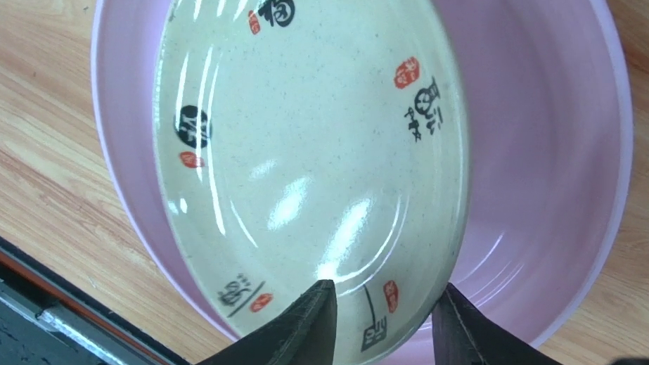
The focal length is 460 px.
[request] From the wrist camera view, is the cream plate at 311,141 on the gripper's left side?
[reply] yes
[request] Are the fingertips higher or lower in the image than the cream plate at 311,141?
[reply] lower
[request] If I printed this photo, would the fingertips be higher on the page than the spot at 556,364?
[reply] yes
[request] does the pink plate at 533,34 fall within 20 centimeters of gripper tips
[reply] yes
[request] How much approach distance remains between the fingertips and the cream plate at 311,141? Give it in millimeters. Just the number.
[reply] 38
